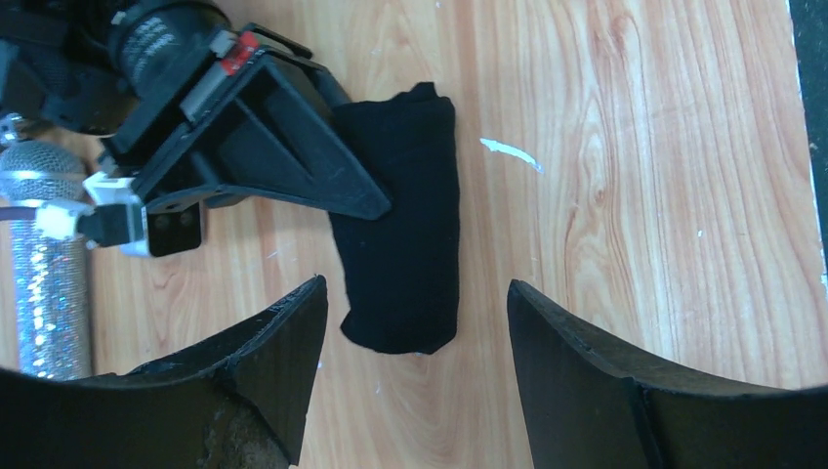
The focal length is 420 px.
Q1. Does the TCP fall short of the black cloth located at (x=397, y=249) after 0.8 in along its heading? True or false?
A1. True.

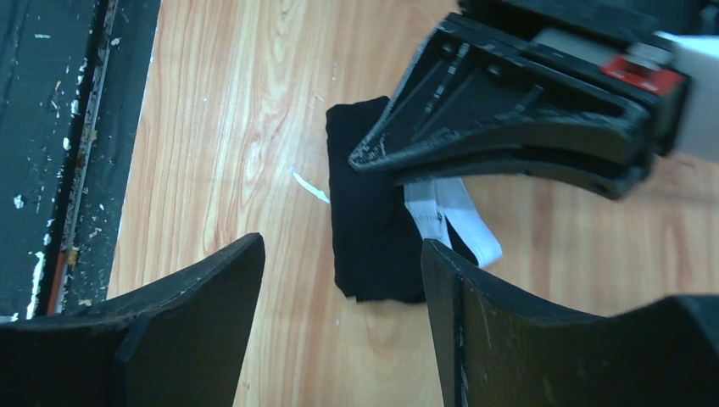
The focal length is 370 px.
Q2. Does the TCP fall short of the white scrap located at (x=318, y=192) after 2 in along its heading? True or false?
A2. True.

